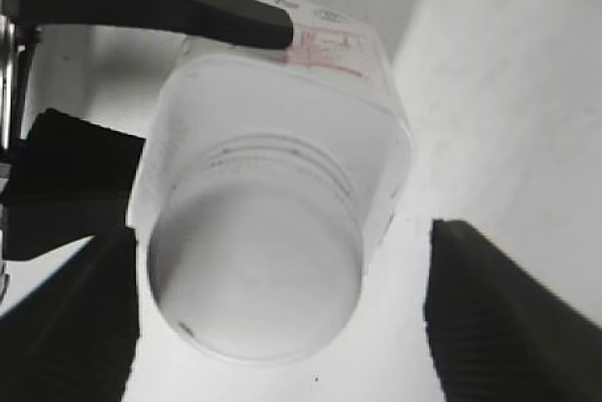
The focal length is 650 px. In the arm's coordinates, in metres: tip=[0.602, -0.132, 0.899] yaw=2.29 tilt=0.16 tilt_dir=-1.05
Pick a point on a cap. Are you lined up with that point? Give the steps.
Cap: pixel (256, 279)
Where the gripper would land: (283, 270)
Offset right in the picture ≈ -0.004 m
Offset up in the picture ≈ 0.001 m
Picture right, in the arm's axes = (cos(yaw), sin(yaw)) = (cos(2.29), sin(2.29)) = (-0.659, 0.752)
Picture up, in the arm's axes = (-sin(yaw), cos(yaw)) = (-0.752, -0.659)
Move = offset right × picture right + offset up × picture up = -0.004 × (-0.659, 0.752) + 0.001 × (-0.752, -0.659) = (0.002, -0.004) m
New position = tip + move = (0.602, -0.132) + (0.002, -0.004) = (0.604, -0.136) m
Length of the move = √(0.002² + (-0.004)²) = 0.004 m
Lined up (within 0.02 m)? 0.004 < 0.02, so yes
